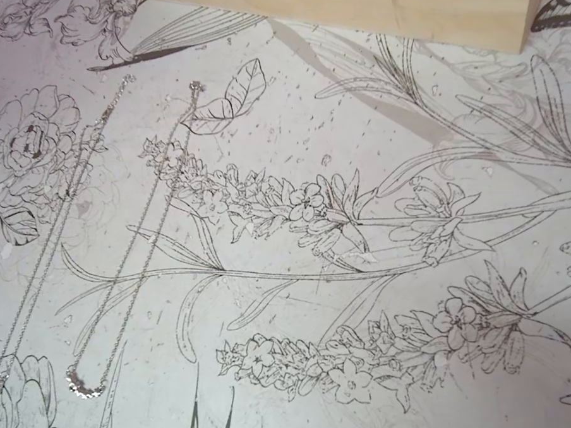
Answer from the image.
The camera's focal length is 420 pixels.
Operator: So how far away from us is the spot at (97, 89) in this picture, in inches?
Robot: Close to 13.9 in.
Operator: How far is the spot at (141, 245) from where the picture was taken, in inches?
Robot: Close to 11.0 in.
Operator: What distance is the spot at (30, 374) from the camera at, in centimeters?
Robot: 27.4 cm.
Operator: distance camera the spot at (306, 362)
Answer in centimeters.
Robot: It's about 21.2 cm away.
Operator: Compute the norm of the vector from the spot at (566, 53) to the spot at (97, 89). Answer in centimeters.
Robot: Best guess: 31.9 cm.
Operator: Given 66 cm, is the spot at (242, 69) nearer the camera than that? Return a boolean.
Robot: true
